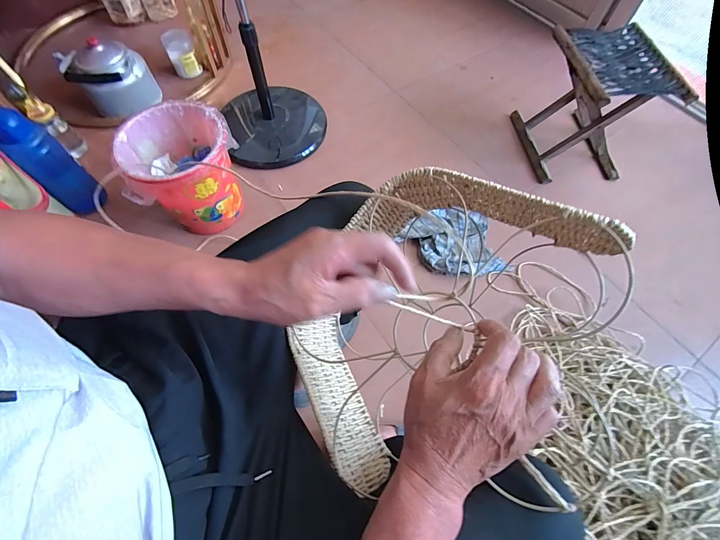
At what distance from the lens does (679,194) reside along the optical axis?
40.94 inches

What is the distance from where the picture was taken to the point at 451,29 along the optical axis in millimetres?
1422

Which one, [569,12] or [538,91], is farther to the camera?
[569,12]

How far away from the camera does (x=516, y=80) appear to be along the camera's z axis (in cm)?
125.9

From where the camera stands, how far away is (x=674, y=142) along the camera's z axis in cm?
113.2

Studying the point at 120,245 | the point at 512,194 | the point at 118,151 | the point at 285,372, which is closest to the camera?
the point at 120,245

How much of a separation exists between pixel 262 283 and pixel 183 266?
2.98 inches

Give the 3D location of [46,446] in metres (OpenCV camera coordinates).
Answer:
(-0.199, 0.112, 0.217)

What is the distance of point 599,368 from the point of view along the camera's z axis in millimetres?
750

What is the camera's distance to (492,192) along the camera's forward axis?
36.4cm

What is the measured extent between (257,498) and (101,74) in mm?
1234

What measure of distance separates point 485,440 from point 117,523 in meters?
0.269

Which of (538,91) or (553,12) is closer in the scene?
(538,91)

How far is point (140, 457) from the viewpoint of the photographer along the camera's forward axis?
25.7 centimetres

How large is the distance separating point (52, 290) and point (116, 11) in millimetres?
1583

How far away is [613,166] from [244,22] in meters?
1.133

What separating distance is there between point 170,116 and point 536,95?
46.19 inches

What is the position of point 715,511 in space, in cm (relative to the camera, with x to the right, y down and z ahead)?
(60.3, 41.0, 58.0)

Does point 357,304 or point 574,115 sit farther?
point 574,115

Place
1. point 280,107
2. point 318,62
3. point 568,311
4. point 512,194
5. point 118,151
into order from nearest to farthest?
point 512,194
point 118,151
point 568,311
point 280,107
point 318,62

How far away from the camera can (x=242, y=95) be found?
1.180 metres

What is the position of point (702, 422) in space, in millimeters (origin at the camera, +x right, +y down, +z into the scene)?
(680, 302, 679)

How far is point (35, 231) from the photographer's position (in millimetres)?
287
